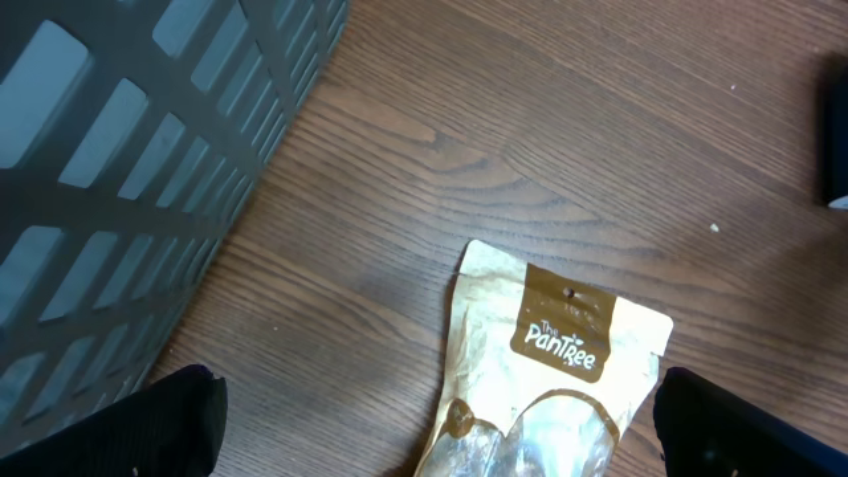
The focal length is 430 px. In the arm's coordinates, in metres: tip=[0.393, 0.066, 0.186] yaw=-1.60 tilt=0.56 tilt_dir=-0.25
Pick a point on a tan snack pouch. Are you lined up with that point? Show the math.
Tan snack pouch: at (563, 350)
Where the gripper would land: (385, 315)
Offset right in the image ≈ 0.115 m
Offset up in the image ≈ -0.021 m
Image right, in the arm's axes = (cos(yaw), sin(yaw)) = (cos(-1.60), sin(-1.60)) = (-0.029, -1.000)
Image up, in the arm's axes = (-sin(yaw), cos(yaw)) = (1.000, -0.029)
Move = offset right × image right + offset up × image up = 0.115 × (-0.029, -1.000) + (-0.021) × (1.000, -0.029) = (-0.024, -0.114) m
Target = tip + move = (0.393, 0.066) + (-0.024, -0.114) = (0.369, -0.048) m
Distance to move = √((-0.024)² + (-0.114)²) = 0.116 m
Lined up (within 0.02 m)? 0.116 ≥ 0.02, so no
